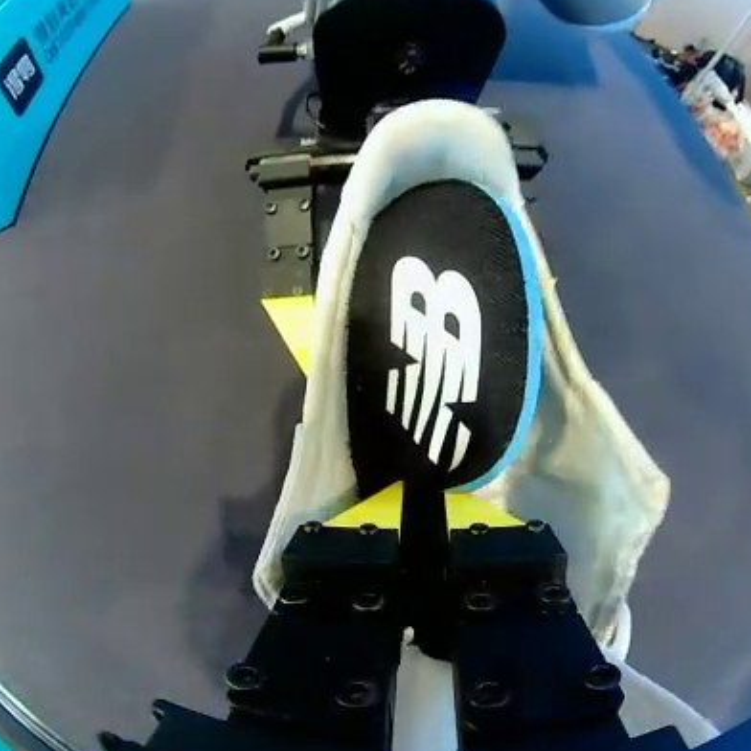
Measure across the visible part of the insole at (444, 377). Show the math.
Real span ≈ 8.4 cm
Opposite edges: (436, 183), (450, 487)
Span in the image = √((450 − 436)² + (487 − 183)²) = 304 px
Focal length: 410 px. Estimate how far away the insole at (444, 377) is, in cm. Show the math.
Depth = focal length × real span ÷ span in the image = 410 × 8.4 ÷ 304 = 11.3 cm
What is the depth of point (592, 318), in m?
0.22
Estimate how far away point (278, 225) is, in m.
0.15
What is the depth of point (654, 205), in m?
0.26
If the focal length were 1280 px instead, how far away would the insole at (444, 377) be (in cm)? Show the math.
Depth = focal length × real span ÷ span in the image = 1280 × 8.4 ÷ 304 = 35.4 cm
